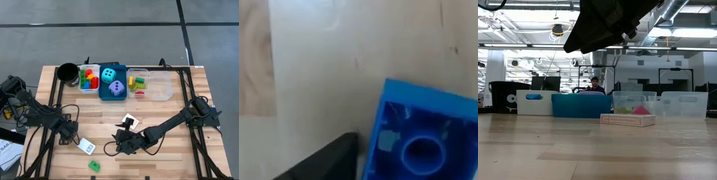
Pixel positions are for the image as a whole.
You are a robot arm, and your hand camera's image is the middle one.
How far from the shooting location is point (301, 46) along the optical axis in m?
0.10

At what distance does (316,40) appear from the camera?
98mm

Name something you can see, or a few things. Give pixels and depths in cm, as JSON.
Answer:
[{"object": "blue brick", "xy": [420, 175], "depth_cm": 8.5}]

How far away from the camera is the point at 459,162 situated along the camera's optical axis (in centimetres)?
8.4

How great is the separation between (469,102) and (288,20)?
62mm

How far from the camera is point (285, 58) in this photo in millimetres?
101

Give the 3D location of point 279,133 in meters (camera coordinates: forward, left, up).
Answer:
(0.110, 0.027, -0.015)

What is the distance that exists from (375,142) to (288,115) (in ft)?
0.12

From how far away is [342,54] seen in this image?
9.8 cm

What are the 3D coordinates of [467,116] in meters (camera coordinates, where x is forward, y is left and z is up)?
(0.077, -0.029, -0.007)

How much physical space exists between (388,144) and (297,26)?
46mm

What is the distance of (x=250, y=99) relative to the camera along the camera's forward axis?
0.351 feet

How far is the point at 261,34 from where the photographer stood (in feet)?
0.33

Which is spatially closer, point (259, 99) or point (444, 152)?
point (444, 152)

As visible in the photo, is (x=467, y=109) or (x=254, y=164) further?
(x=254, y=164)

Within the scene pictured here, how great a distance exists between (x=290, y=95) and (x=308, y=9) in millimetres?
29

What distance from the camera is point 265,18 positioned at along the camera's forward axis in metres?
0.10
